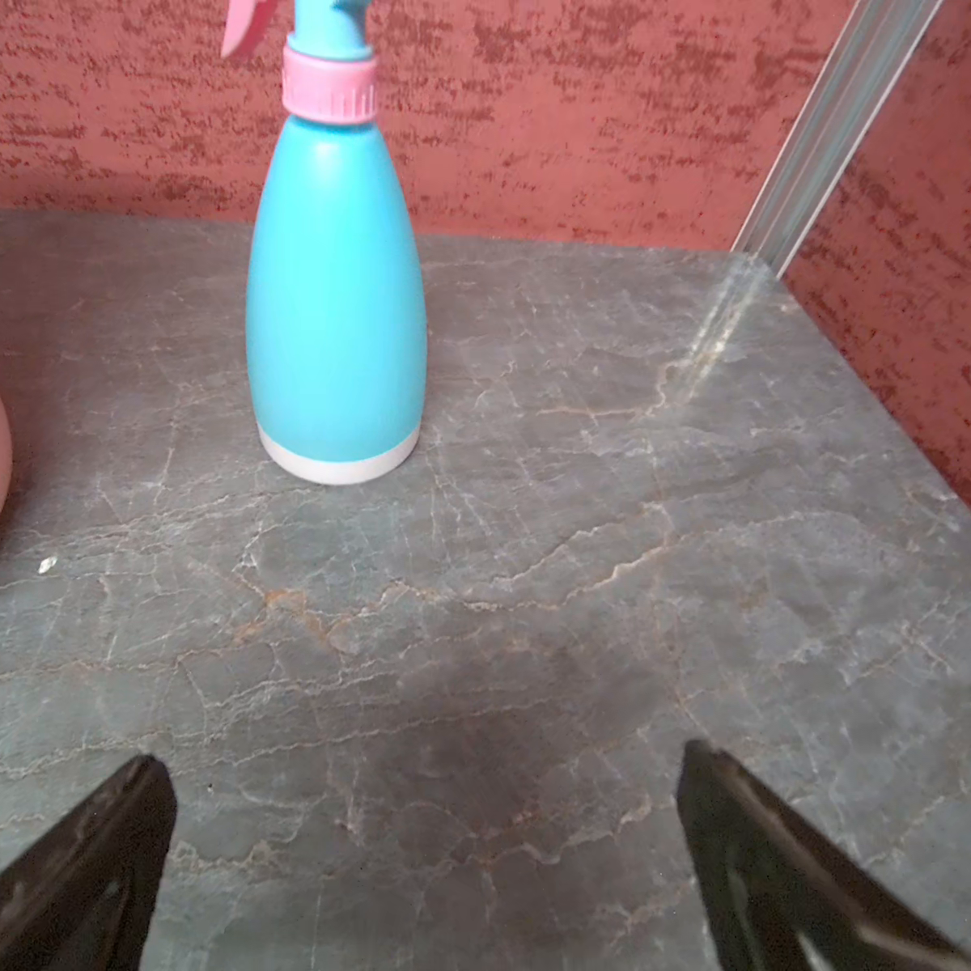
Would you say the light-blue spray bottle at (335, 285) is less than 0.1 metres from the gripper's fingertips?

no

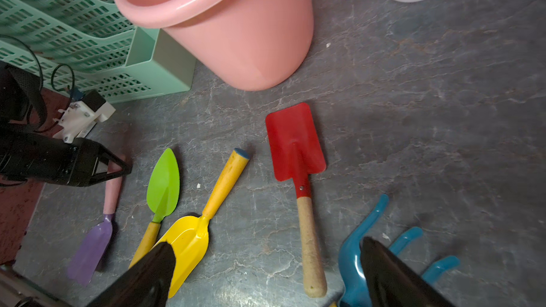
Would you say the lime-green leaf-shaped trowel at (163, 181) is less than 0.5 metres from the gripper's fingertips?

yes

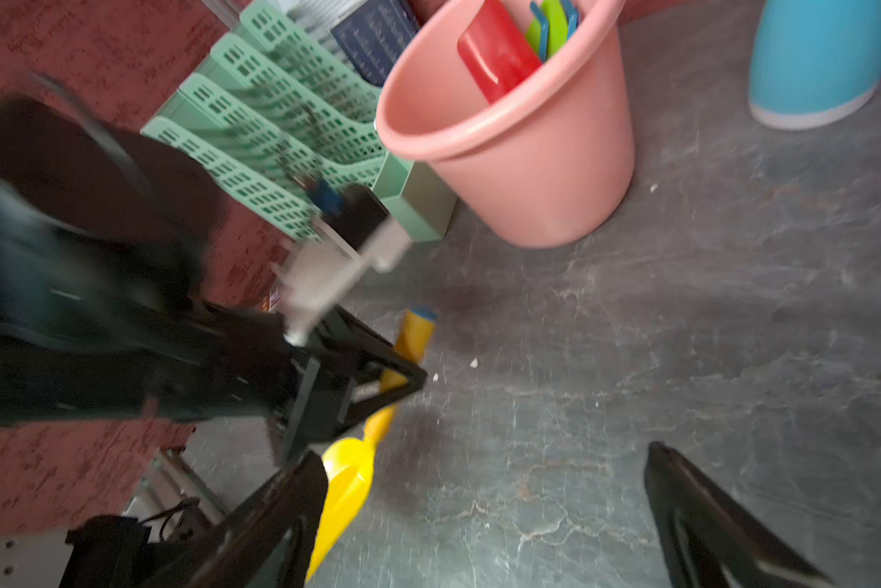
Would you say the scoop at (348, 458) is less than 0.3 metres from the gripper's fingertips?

yes

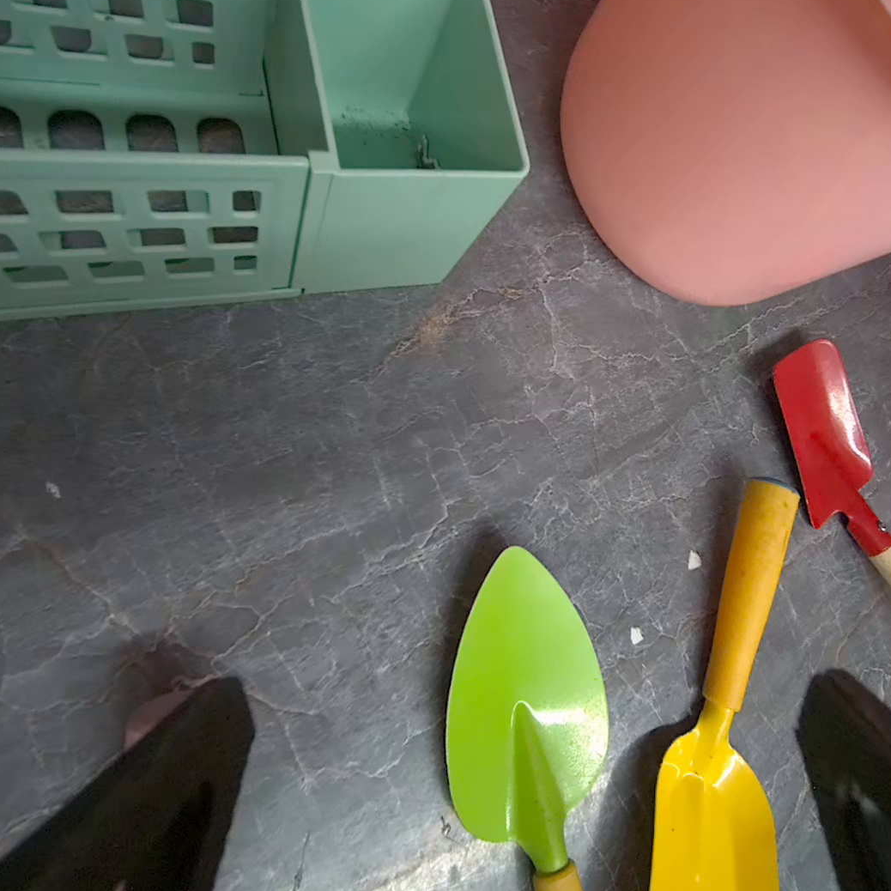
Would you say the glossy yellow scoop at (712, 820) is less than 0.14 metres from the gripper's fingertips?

no

